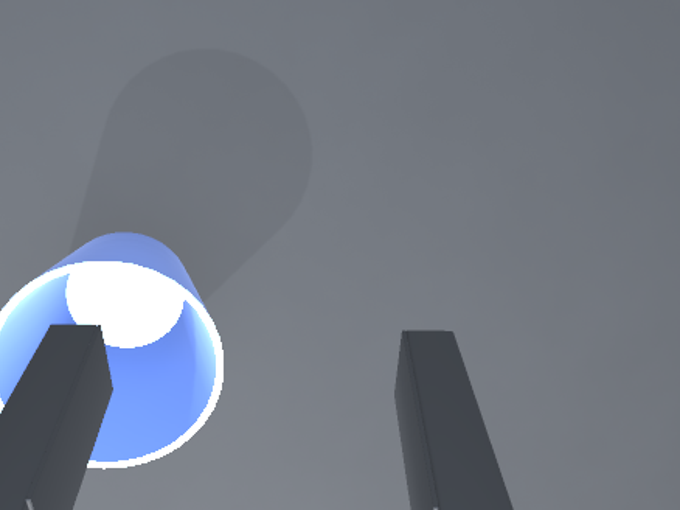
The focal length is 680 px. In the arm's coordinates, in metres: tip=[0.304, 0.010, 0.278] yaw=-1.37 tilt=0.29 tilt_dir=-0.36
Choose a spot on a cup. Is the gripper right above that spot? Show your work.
Cup: pixel (138, 341)
Going straight down, the gripper lands at: (218, 171)
Error right in the image ≈ -0.042 m
Error up in the image ≈ -0.084 m
Image right, in the arm's axes = (cos(yaw), sin(yaw)) = (cos(-1.37), sin(-1.37)) = (0.199, -0.980)
Image up, in the arm's axes = (-sin(yaw), cos(yaw)) = (0.980, 0.199)
Move = error right · image right + error up · image up = -0.042 · (0.199, -0.980) + (-0.084) · (0.980, 0.199) = (-0.091, 0.024) m
Goal = tip + move = (0.304, 0.010) + (-0.091, 0.024) = (0.213, 0.034) m
Length of the move = √((-0.091)² + 0.024²) = 0.094 m
Lined up (within 0.02 m)? 0.094 ≥ 0.02, so no
